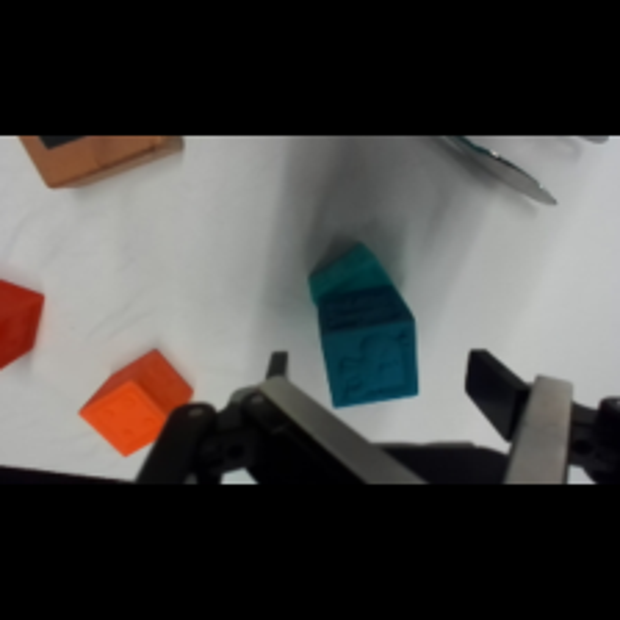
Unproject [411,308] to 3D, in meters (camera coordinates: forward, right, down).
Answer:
(0.298, 0.089, -0.005)

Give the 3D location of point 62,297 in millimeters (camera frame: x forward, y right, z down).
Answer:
(281, -209, -14)

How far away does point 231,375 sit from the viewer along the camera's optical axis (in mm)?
313

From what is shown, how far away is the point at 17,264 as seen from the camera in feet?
0.885

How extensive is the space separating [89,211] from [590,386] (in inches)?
19.00

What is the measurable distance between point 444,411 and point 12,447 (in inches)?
16.87

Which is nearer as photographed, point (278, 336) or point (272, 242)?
point (272, 242)

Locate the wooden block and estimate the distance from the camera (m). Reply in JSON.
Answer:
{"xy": [101, 156], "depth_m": 0.215}

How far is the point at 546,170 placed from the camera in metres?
0.265

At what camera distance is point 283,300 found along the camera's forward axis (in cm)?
29.1

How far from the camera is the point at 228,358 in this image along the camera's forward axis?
1.007 ft

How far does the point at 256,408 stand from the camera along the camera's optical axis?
0.105 m

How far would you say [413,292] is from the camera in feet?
0.963

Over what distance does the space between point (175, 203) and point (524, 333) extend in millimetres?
326

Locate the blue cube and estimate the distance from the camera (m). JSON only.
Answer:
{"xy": [363, 339], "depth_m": 0.192}

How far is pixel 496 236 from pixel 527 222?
2.6 cm

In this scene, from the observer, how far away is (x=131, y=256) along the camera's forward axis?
0.272 metres

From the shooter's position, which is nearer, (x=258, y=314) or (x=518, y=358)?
(x=258, y=314)

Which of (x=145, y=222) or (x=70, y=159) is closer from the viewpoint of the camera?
(x=70, y=159)
